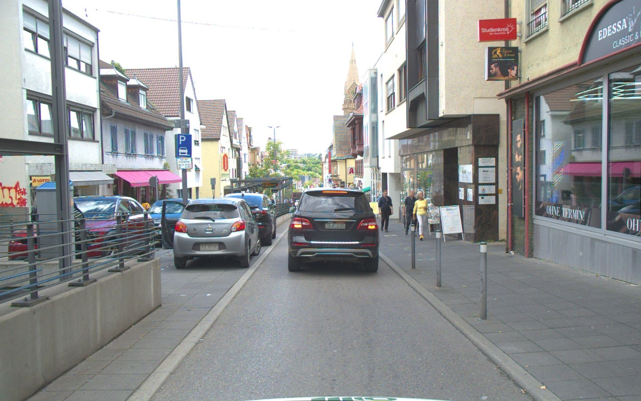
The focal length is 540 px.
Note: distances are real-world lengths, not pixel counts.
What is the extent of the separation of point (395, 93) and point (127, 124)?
1869cm

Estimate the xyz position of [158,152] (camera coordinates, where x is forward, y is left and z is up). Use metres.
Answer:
(41.51, 12.92, 3.25)

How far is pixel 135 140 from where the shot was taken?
120ft

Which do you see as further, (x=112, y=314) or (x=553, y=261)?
(x=553, y=261)

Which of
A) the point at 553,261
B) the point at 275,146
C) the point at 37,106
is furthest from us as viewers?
the point at 275,146

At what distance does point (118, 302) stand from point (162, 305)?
1.67m

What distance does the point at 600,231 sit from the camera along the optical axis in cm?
923

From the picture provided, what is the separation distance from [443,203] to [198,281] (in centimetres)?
1247

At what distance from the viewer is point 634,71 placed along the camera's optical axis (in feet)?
29.0

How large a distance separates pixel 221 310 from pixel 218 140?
6084cm

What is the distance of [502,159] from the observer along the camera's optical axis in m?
16.2

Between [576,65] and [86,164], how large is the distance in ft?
78.3

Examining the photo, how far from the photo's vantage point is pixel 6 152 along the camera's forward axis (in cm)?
511

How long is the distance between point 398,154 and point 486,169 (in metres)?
16.2

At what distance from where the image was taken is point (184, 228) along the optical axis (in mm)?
11435

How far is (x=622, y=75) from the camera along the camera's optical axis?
925 centimetres

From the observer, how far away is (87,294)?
5.04 metres

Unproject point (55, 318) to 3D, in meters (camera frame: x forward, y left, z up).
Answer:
(4.44, 2.22, -0.95)

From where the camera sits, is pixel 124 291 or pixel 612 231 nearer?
pixel 124 291

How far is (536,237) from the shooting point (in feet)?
38.9

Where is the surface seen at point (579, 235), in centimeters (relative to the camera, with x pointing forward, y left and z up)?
(991, -466, -67)

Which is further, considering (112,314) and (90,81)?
(90,81)

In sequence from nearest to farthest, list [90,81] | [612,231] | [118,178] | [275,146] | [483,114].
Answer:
[612,231]
[483,114]
[90,81]
[118,178]
[275,146]
